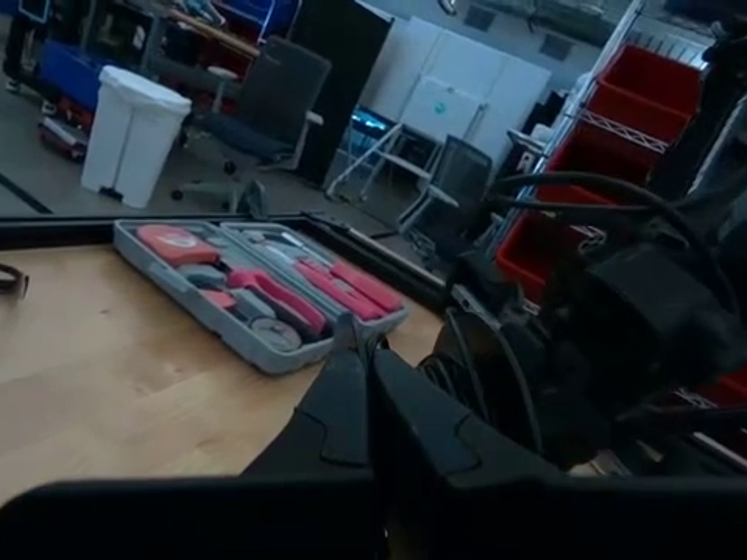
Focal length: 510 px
Give me the longest visible dimension of the white bin.
Options: 0.59 metres | 1.33 metres | 0.39 metres | 0.88 metres
0.59 metres
Is the width of the white bin above 0.86 metres?
Options: No | Yes
No
Measure how far the white bin at (x=142, y=109) and the small round puck at (x=275, y=333) are from each other.
Options: 2.39 metres | 1.70 metres
2.39 metres
